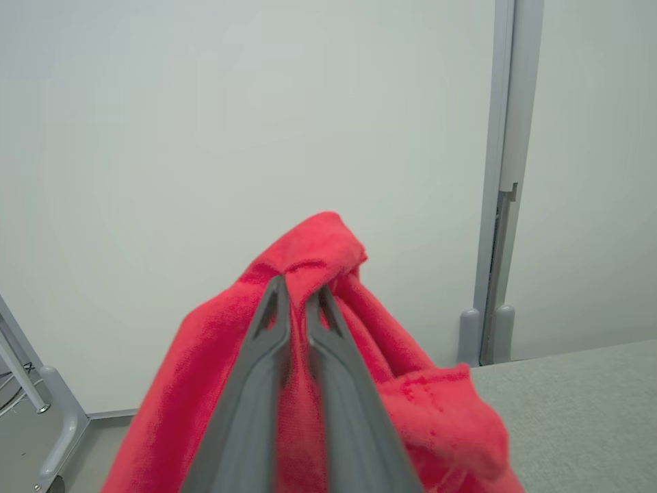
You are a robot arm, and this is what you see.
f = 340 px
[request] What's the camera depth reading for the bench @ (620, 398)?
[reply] 34.4cm.
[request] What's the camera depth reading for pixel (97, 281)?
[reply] 61.2cm.
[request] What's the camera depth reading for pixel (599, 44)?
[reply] 52.4cm.
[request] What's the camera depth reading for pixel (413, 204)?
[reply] 60.7cm.
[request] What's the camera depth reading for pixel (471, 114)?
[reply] 55.4cm.
